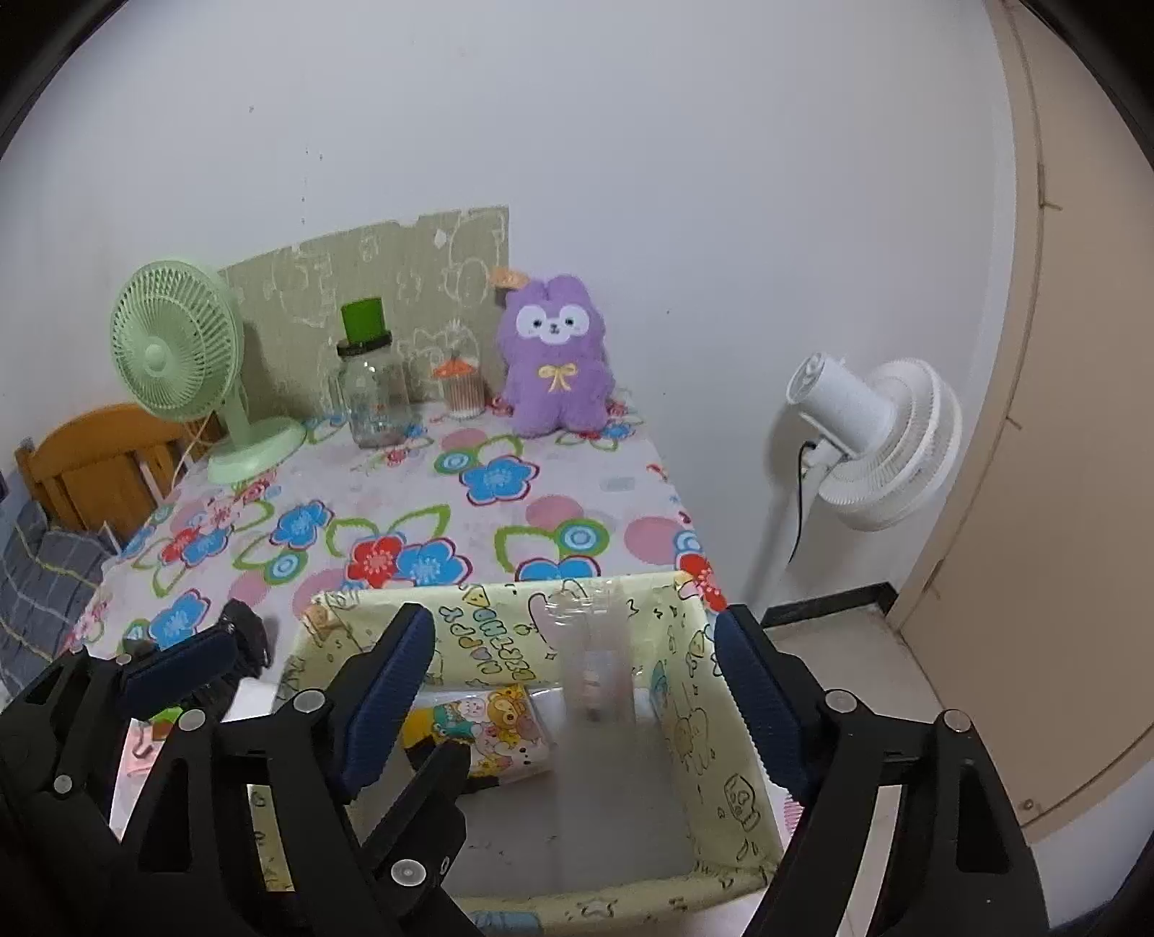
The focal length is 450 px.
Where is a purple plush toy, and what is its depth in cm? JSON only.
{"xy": [555, 360], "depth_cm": 51.1}
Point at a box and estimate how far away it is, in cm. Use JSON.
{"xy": [729, 756], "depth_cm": 14.0}
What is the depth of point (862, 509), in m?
0.537
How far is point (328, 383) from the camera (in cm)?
61.0
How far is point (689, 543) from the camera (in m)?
0.377
